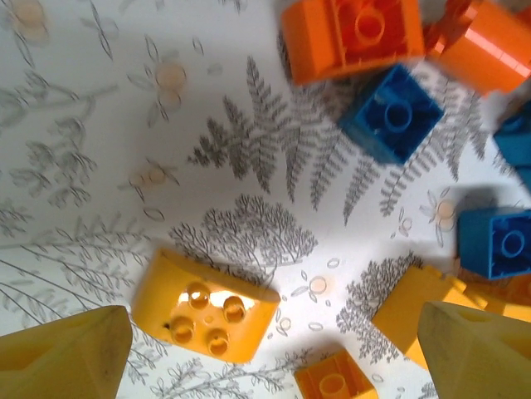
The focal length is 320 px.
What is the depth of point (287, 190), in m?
0.16
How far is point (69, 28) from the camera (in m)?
0.13
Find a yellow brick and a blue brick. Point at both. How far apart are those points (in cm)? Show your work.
Yellow brick: at (208, 310), depth ~ 13.7 cm
Blue brick: at (394, 112), depth ~ 14.4 cm
Gap in the image plane ~ 11.9 cm
Depth gap = 14.4 - 13.7 = 0.7 cm
Straight-line distance = sqrt(gap in the image plane**2 + depth gap**2) = sqrt(11.9**2 + 0.7**2) = 11.9 cm
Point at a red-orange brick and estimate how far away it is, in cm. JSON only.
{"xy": [353, 34], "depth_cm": 13.5}
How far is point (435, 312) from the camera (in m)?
0.09
